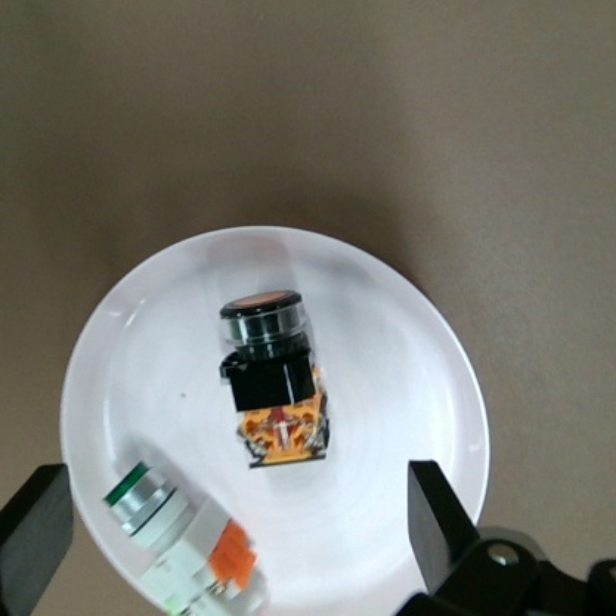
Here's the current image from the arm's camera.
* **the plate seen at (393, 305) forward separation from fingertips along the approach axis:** 78 mm
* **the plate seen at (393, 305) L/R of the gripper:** right
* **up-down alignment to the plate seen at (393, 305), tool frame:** 34 mm up
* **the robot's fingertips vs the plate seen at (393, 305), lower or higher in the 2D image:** lower
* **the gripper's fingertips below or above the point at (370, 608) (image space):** above
